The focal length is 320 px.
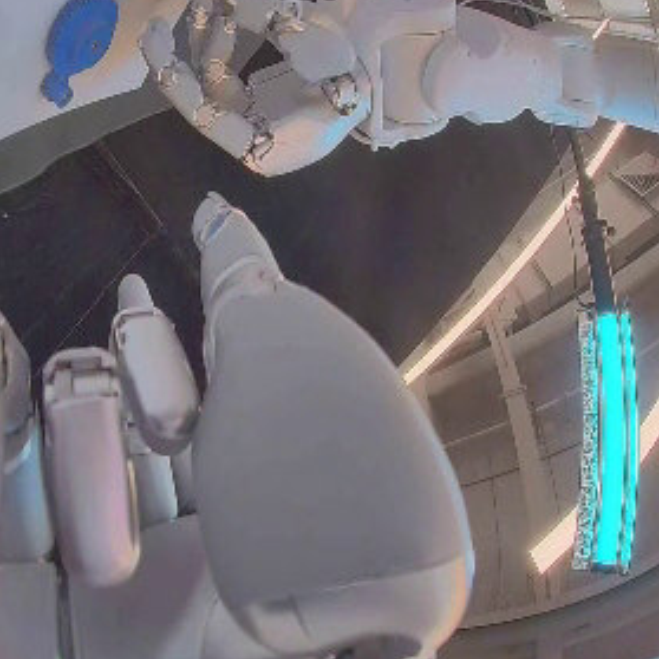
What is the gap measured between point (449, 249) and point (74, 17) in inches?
44.57

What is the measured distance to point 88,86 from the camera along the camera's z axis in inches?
8.15

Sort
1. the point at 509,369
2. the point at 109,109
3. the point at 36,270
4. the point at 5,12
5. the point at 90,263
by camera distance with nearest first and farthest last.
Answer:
1. the point at 5,12
2. the point at 109,109
3. the point at 36,270
4. the point at 90,263
5. the point at 509,369

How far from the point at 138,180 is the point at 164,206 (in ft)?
0.37

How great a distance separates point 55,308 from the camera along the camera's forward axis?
571 mm

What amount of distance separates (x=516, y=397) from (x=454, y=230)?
72.95 inches

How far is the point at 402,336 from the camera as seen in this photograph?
1.31m

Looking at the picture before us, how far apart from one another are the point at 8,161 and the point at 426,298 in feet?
4.06

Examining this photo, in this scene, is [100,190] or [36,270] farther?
[100,190]

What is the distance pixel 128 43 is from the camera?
0.22 m

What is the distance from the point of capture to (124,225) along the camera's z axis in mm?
797

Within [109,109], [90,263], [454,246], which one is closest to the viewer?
[109,109]

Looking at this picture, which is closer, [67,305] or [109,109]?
[109,109]

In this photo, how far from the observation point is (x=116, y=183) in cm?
78.8

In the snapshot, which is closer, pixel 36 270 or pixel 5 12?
pixel 5 12

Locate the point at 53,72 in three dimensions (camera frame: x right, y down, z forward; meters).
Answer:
(-0.191, -0.159, 0.143)

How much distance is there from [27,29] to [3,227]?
66.4 centimetres

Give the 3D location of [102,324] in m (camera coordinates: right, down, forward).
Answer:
(-0.583, -0.008, 0.684)

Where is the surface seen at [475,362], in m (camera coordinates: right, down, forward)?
(1.407, 0.247, 2.972)

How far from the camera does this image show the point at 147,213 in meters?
0.89

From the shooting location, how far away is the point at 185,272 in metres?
0.99

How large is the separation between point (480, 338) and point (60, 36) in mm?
3318

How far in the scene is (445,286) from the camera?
1.20m
